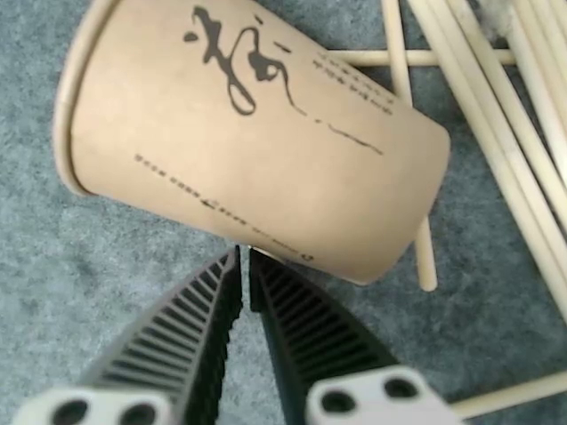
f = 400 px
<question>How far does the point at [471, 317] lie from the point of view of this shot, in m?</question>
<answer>0.141 m.</answer>
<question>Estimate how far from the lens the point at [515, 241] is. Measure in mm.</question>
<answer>139 mm.</answer>
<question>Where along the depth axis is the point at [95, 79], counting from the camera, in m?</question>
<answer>0.088 m.</answer>
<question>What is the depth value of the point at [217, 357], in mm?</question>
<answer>99 mm.</answer>
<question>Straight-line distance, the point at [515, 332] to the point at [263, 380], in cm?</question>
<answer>9.0 cm.</answer>
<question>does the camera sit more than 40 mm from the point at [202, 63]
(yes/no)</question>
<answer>Yes.</answer>
